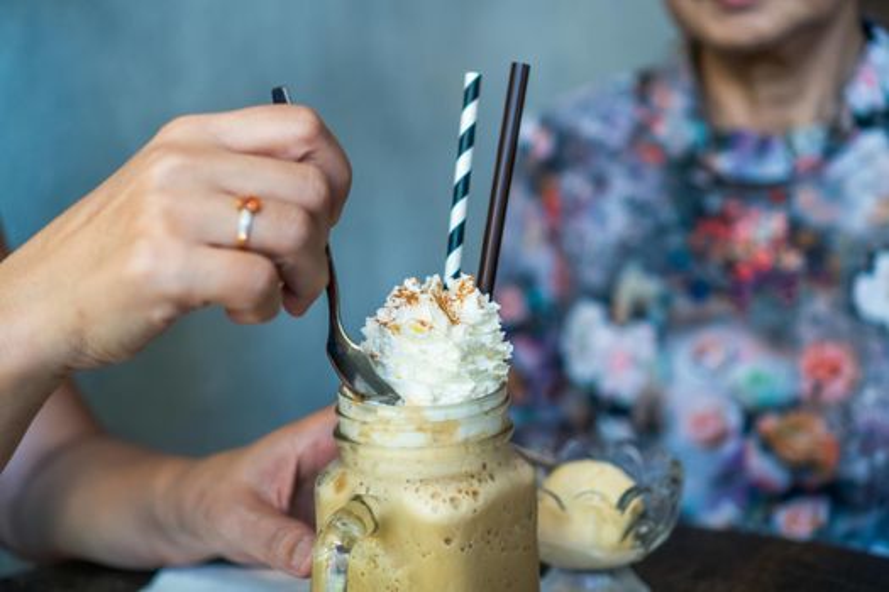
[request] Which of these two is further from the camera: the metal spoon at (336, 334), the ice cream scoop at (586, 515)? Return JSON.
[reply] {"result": "ice cream scoop"}
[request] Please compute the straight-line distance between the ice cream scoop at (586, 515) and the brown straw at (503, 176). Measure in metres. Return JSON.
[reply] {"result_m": 0.188}
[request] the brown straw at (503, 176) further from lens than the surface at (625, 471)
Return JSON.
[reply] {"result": false}
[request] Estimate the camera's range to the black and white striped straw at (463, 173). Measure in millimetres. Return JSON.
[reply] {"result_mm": 729}
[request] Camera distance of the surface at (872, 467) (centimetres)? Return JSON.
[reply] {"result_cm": 121.1}
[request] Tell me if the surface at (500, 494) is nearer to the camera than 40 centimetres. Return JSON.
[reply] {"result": false}
